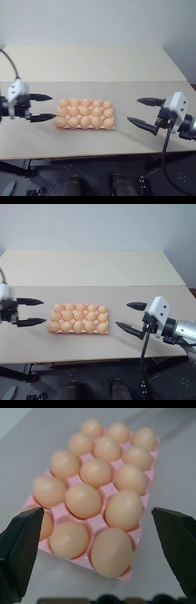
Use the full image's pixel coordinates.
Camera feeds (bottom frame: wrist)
**How wide must the gripper open to fit around the corner egg located at x=111, y=552? Roughly is fine. Say it as you would aloud.**
Four centimetres.

**Can you tell how far the corner egg located at x=111, y=552 is from the camera? Roughly is fine. Say it as you would aloud.**
Fourteen centimetres.

